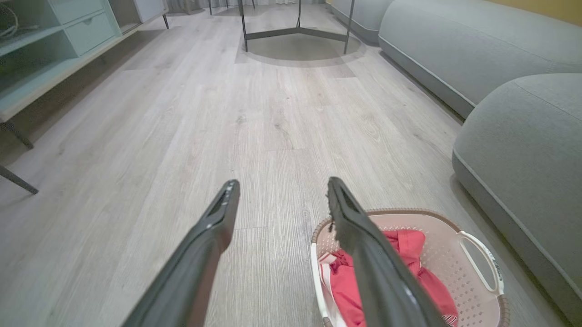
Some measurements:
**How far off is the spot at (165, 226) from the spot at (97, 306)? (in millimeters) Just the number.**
213

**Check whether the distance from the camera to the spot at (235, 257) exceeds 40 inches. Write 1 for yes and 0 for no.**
0

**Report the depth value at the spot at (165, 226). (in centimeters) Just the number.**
60.0

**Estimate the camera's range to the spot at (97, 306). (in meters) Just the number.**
0.458

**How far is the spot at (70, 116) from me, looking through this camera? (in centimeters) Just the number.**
104.2

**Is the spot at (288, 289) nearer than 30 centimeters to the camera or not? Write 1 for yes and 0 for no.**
0

